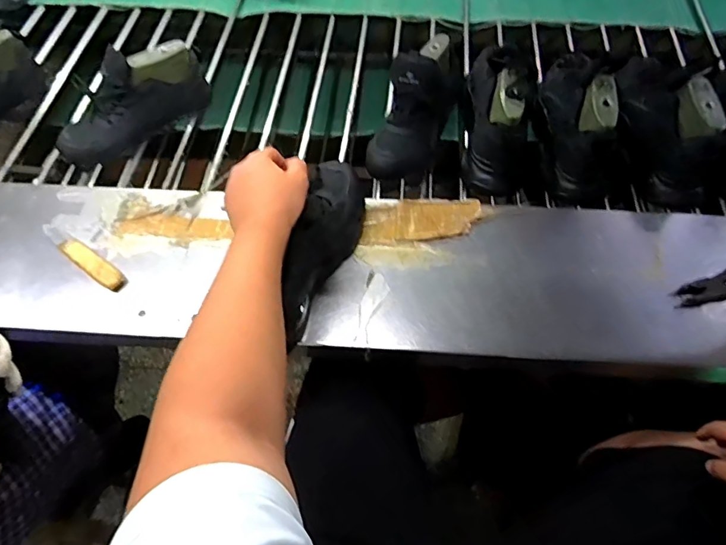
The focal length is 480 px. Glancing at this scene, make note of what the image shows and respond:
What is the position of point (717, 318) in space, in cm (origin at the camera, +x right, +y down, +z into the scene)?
(47.3, 6.1, 61.5)

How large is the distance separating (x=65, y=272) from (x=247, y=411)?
51.1 centimetres

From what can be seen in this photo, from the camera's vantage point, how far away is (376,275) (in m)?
0.661

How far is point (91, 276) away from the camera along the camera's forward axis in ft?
2.211

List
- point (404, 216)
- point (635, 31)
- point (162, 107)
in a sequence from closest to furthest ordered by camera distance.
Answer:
point (404, 216) → point (162, 107) → point (635, 31)

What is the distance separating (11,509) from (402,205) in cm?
69.7

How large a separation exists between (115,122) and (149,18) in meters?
0.391

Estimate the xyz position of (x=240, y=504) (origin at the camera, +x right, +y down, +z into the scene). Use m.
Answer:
(-0.061, 0.117, 0.244)

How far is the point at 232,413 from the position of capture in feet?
1.055

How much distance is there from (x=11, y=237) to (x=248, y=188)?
46.5cm

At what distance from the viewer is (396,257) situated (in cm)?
67.3

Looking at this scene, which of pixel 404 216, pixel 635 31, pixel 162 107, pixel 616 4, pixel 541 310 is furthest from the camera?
pixel 616 4

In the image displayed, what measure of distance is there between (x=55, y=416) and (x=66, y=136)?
44.1cm

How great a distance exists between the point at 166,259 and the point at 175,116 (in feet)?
1.040

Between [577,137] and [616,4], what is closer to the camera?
[577,137]

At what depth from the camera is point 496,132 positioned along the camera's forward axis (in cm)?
67.4

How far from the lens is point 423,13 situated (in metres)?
1.048

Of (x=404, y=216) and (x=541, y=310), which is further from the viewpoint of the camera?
(x=404, y=216)

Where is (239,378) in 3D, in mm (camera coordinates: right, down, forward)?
(-87, 75, 343)

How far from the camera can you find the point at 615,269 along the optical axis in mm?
652

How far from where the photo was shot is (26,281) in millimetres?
694

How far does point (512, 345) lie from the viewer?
599 millimetres

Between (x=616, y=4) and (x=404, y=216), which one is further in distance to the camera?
(x=616, y=4)
